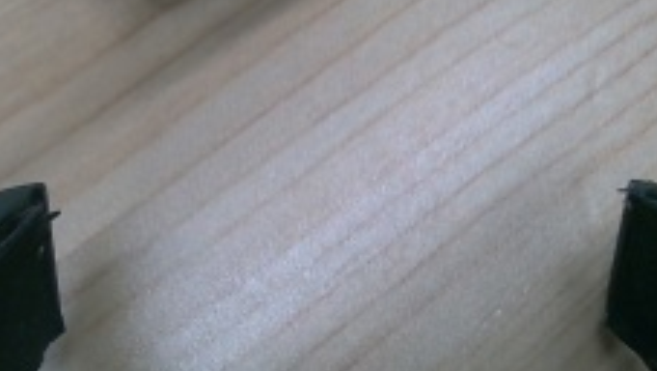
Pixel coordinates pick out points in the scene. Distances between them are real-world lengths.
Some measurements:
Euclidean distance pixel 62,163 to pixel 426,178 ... 6.7 centimeters
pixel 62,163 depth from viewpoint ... 11.2 centimeters
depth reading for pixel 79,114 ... 11.6 centimeters
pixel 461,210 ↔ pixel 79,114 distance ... 7.3 centimeters
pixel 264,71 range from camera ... 12.0 centimeters
